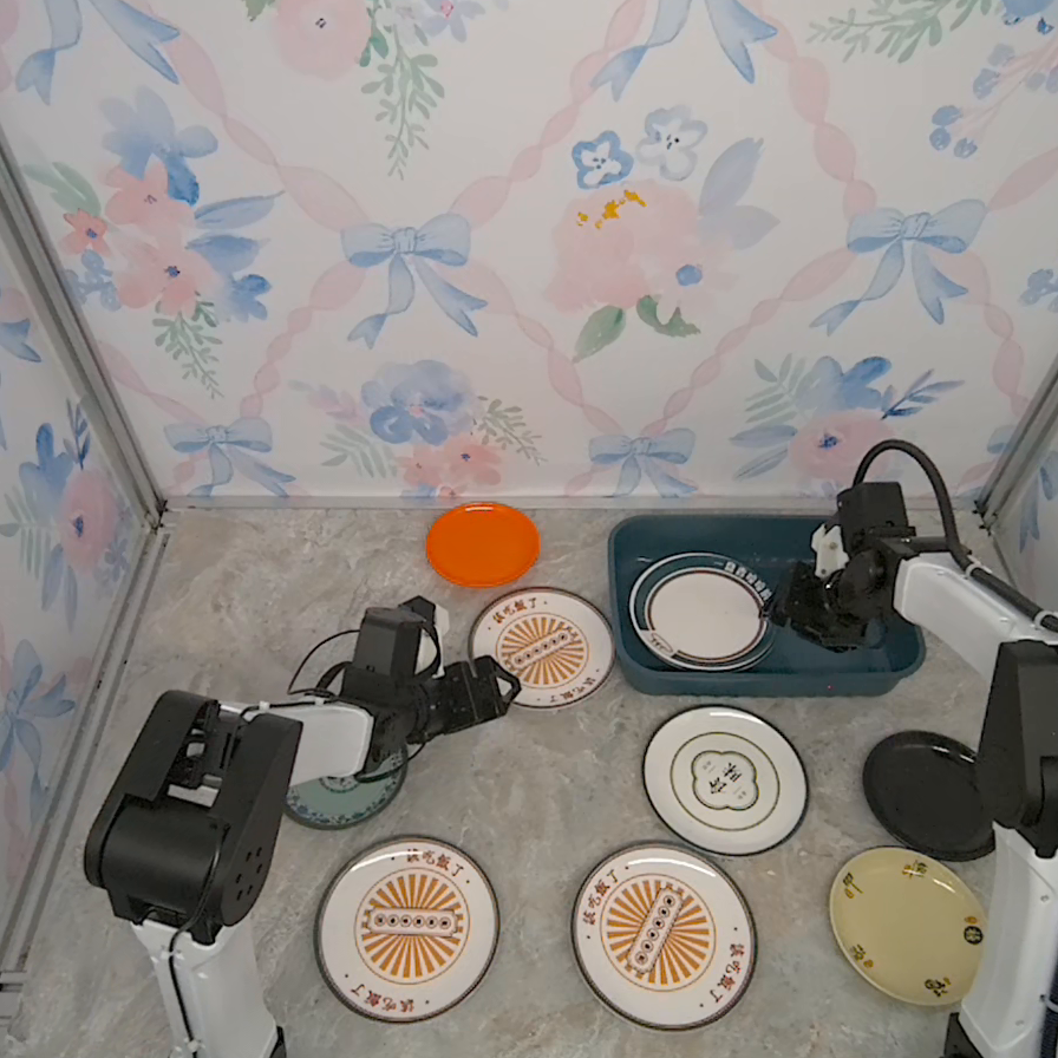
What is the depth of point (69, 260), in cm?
98.6
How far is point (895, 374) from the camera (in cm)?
110.9
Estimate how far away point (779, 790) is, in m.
0.953
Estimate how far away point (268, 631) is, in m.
1.091
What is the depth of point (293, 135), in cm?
89.4
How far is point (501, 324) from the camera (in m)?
1.062
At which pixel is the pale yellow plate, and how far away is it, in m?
(909, 926), 0.862 m
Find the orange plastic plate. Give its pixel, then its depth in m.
(474, 544), 1.183 m
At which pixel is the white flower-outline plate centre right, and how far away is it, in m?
(719, 779), 0.963 m
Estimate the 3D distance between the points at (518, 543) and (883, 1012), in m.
0.676
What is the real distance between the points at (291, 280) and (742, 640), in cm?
67.6
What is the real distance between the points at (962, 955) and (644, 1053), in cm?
32.4
